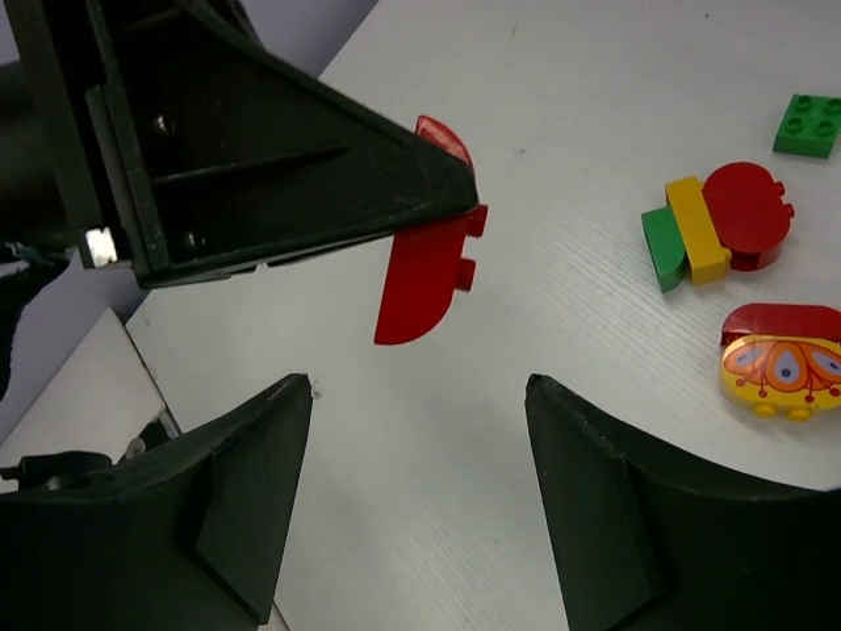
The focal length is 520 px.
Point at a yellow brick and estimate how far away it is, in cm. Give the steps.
Location: (707, 257)
Endpoints: (684, 178), (715, 280)
Span in the image = √((715 - 684)² + (280 - 178)²) = 107 px
True span ≈ 6.9 cm
Distance = focal length × true span / span in the image = 520 × 6.9 / 107 = 33.5 cm
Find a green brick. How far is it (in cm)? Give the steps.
Location: (810, 128)
Endpoints: (804, 154), (813, 97)
Span in the image = √((813 - 804)² + (154 - 97)²) = 58 px
True span ≈ 3.4 cm
Distance = focal length × true span / span in the image = 520 × 3.4 / 58 = 30.5 cm
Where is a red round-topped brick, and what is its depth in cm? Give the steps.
Location: (752, 216)
Endpoints: (730, 165), (772, 261)
Span in the image = √((772 - 730)² + (261 - 165)²) = 105 px
True span ≈ 6.5 cm
Distance = focal length × true span / span in the image = 520 × 6.5 / 105 = 32.2 cm
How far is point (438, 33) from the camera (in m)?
0.523
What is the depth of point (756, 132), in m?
0.352
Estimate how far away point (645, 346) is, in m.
0.343
